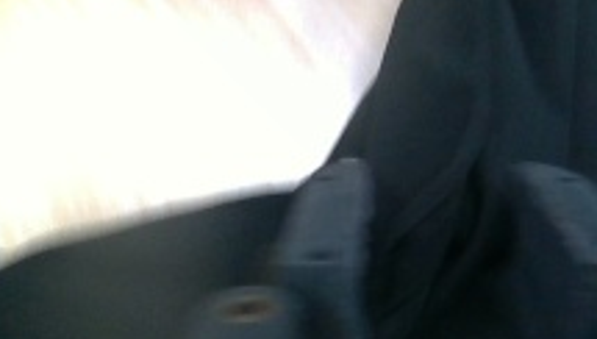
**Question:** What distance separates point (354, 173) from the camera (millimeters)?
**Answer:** about 102 mm

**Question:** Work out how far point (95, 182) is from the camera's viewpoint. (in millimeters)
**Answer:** about 147 mm

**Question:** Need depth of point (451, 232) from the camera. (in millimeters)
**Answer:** about 107 mm

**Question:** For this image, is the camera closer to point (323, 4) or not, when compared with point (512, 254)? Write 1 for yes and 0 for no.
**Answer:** 0

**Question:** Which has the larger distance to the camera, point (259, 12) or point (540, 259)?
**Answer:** point (259, 12)

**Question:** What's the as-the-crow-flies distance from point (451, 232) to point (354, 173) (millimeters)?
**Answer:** about 22 mm

